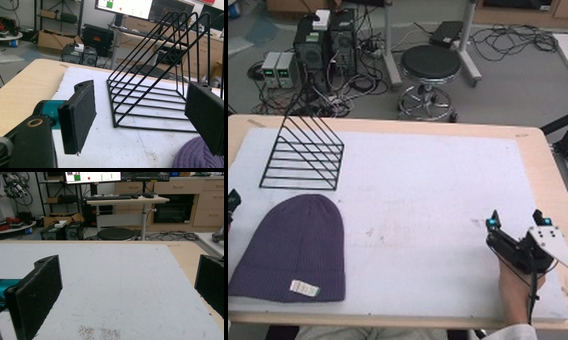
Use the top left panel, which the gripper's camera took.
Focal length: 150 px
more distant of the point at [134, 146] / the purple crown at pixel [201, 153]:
the point at [134, 146]
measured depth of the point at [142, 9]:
164 cm
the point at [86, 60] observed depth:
168 cm
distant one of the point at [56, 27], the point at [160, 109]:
the point at [56, 27]
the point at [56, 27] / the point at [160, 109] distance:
308 cm
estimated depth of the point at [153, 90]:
37 cm
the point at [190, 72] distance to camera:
291 cm
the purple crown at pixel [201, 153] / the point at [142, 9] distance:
175 cm
